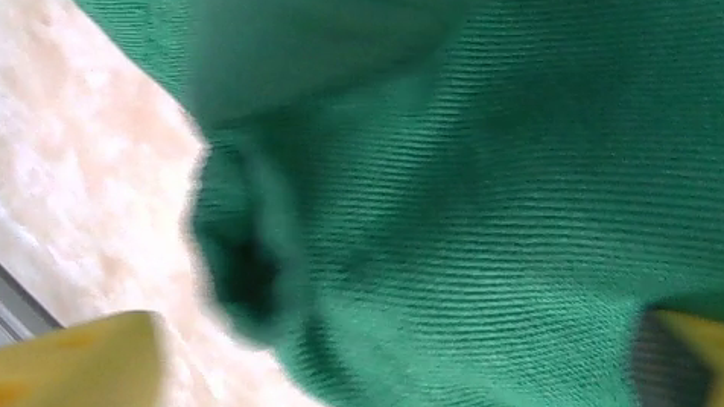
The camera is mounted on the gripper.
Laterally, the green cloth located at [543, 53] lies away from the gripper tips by 25 mm right.
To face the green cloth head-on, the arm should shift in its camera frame up.
